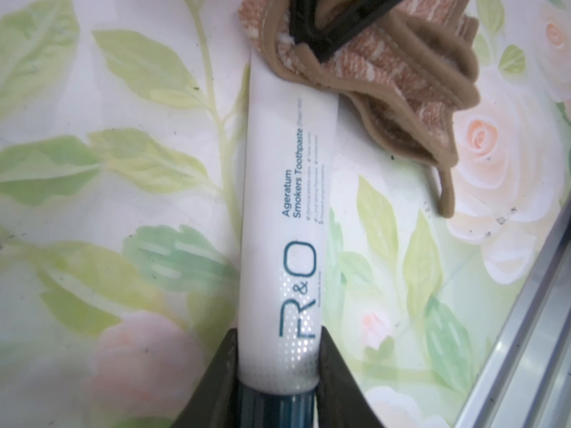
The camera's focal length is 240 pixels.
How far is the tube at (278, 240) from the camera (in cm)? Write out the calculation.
Actual size ≈ 3.3 cm
Edges: (242, 239), (325, 243)
Size in the image = √((325 − 242)² + (243 − 239)²) = 83 px
Distance from the camera = focal length × actual size ÷ size in the image = 240 × 3.3 ÷ 83 = 9.5 cm
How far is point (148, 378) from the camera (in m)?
0.08
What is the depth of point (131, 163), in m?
0.09
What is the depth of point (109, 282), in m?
0.08
